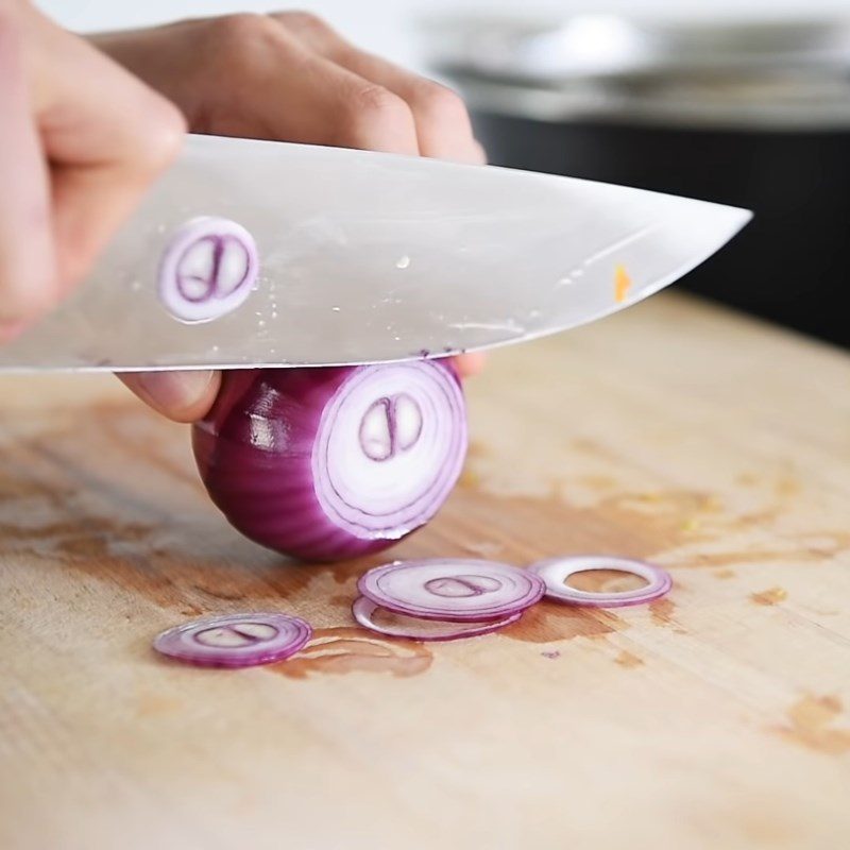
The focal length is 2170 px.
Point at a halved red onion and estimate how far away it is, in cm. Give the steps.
Pixel: (334, 454)
Endpoints: (200, 471), (465, 435)
Size in pixels = sqrt((465 - 200)**2 + (471 - 435)**2) = 267 px
Real size ~ 6.0 cm
Depth = focal length * real size / size in pixels = 2170 * 6.0 / 267 = 48.8 cm
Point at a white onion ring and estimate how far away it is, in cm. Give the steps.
Pixel: (451, 588)
Endpoints: (357, 585), (544, 590)
Size in pixels = sqrt((544 - 357)**2 + (590 - 585)**2) = 187 px
Real size ~ 4.2 cm
Depth = focal length * real size / size in pixels = 2170 * 4.2 / 187 = 48.7 cm
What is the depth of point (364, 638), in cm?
46.8
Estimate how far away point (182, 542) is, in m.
0.52
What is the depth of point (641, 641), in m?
0.47
